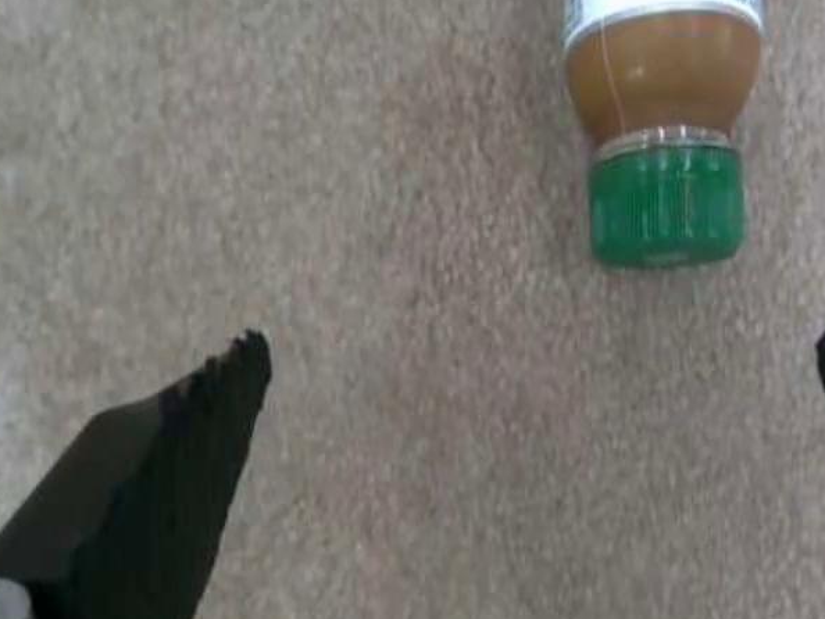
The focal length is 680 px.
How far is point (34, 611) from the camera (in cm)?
7.0
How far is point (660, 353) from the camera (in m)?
0.208
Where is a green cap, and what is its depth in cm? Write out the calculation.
Position in the image: (665, 201)
Edges: (590, 209), (743, 203)
Apparent span = √((743 − 590)² + (209 − 203)²) = 153 px
Physical span ≈ 3.8 cm
Distance from the camera = focal length × physical span ÷ apparent span = 680 × 3.8 ÷ 153 = 16.9 cm
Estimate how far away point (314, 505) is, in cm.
21.3
